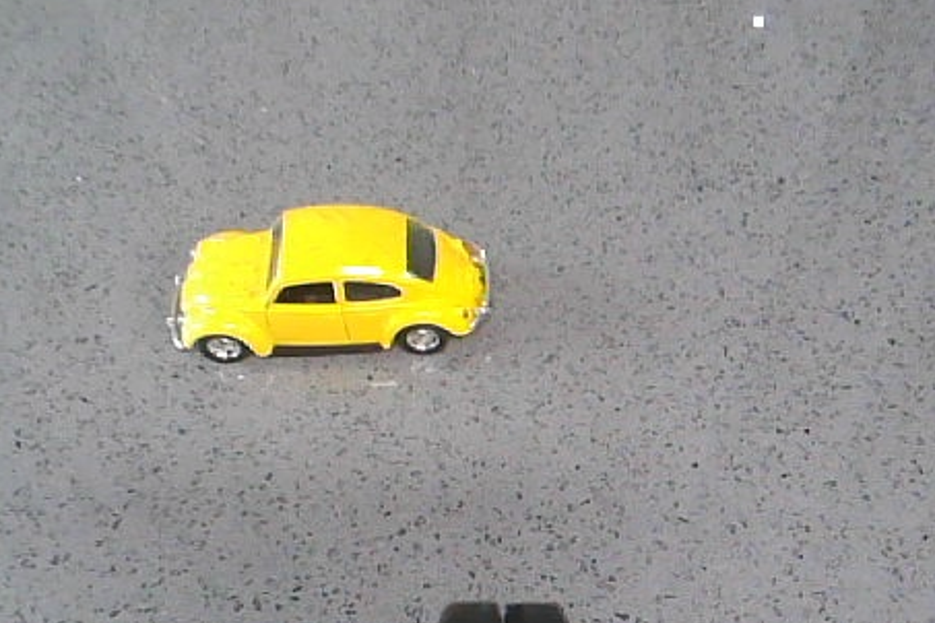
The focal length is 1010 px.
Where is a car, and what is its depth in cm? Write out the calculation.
Pixel: (335, 275)
Edge pixels: (179, 287), (486, 274)
Apparent span = √((486 - 179)² + (287 - 274)²) = 307 px
Actual span ≈ 10.4 cm
Distance = focal length · actual span / apparent span = 1010 · 10.4 / 307 = 34.2 cm
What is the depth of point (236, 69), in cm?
44.6
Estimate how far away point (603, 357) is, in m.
0.352
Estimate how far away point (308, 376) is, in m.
0.351
